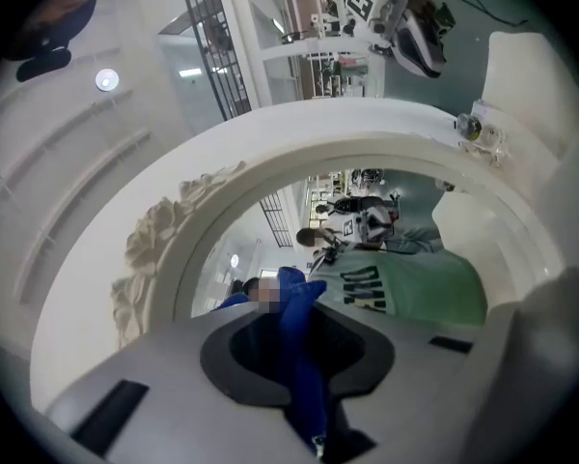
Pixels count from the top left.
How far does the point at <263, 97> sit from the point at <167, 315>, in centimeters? Straight line: 397.5 centimeters.
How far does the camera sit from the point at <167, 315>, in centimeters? That's 11.2 centimeters.
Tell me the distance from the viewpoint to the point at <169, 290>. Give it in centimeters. Estimated at 12.7 centimeters.
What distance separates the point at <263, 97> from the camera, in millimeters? 2527 millimeters or so.
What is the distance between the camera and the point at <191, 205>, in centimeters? Around 17.6 centimeters.
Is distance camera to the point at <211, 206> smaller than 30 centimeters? yep
